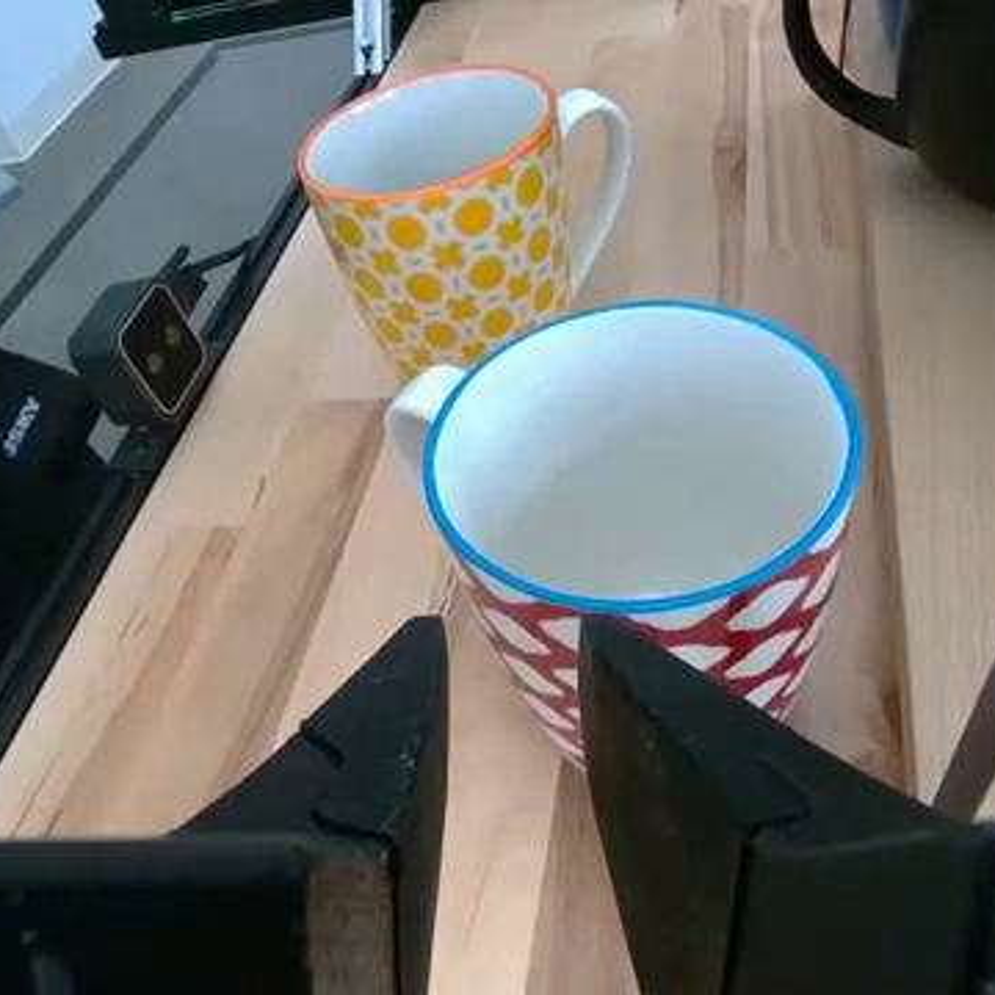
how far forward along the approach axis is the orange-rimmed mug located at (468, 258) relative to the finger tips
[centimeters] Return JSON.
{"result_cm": 19.3}
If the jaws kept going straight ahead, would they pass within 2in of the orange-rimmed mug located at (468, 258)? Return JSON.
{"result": true}
